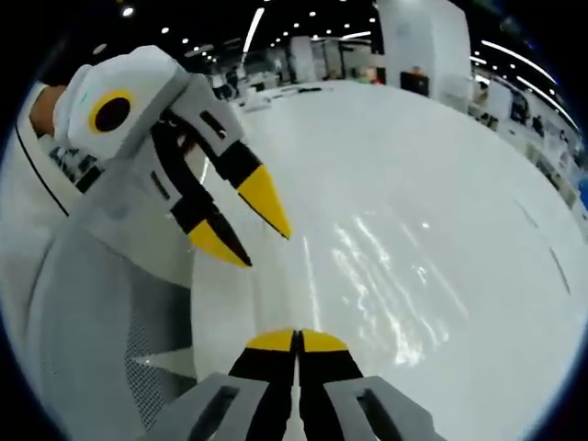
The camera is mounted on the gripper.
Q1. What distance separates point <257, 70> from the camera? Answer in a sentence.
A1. It's roughly 2602 millimetres from the lens.

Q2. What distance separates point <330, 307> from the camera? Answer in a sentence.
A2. It's roughly 161 millimetres from the lens.

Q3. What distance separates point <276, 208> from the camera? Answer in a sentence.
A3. It's roughly 123 millimetres from the lens.

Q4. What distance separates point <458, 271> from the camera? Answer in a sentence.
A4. It's roughly 151 millimetres from the lens.

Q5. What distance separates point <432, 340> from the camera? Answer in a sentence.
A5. It's roughly 119 millimetres from the lens.

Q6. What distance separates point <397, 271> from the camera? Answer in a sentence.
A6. It's roughly 170 millimetres from the lens.

